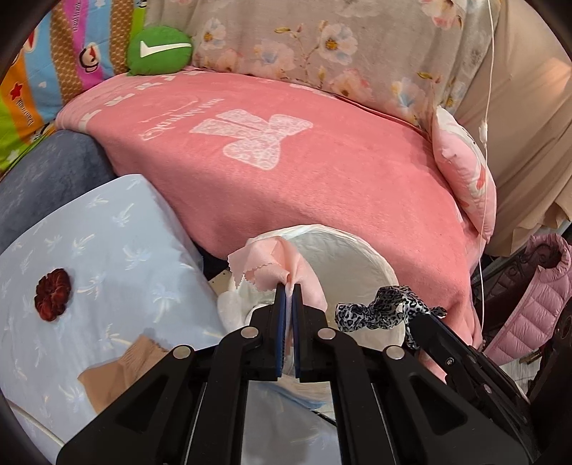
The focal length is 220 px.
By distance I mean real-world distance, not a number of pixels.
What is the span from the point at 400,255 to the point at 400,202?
128 millimetres

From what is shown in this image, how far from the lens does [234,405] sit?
0.044 meters

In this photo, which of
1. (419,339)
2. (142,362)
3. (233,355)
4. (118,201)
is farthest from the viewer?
(118,201)

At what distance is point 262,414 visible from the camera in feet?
0.579

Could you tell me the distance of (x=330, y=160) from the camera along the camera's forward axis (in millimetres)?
439

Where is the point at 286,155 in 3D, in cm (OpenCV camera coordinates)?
(-0.9, -15.3, 41.0)

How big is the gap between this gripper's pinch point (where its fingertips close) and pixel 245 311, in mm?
134

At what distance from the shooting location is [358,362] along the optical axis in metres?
0.062

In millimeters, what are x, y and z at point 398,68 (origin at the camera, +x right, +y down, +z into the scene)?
(404, -619, 576)

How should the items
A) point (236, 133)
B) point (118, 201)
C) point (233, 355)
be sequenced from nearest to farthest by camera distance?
point (233, 355) → point (118, 201) → point (236, 133)

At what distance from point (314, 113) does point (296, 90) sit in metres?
0.230

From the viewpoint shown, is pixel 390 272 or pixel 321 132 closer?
pixel 390 272

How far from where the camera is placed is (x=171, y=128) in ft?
1.293

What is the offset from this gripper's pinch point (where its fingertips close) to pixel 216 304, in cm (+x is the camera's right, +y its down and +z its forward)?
(-9.3, 5.4, 12.3)

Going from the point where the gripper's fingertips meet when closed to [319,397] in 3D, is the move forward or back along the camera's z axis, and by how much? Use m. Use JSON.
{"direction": "forward", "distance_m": 0.051}

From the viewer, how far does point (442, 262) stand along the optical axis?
0.336 meters

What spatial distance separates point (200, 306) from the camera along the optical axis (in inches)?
9.60

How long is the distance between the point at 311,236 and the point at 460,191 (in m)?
0.521

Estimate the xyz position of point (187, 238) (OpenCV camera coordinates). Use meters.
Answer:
(-0.227, 0.011, 0.447)

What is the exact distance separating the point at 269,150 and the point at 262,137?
0.055 metres

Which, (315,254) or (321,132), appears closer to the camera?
(315,254)

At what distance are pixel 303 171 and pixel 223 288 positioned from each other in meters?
0.316

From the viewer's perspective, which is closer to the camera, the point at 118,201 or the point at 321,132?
the point at 118,201

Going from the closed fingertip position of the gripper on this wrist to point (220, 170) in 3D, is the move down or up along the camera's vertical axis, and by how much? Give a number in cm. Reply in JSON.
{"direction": "up", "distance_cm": 14.4}

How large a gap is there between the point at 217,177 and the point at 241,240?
13.2cm

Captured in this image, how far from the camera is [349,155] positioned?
1.546 ft

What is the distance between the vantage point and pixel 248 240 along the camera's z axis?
0.394 m
